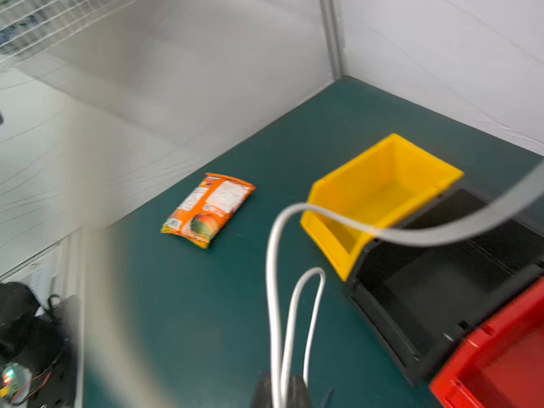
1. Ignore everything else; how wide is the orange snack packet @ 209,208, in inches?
6.0
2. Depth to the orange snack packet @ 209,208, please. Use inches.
22.1
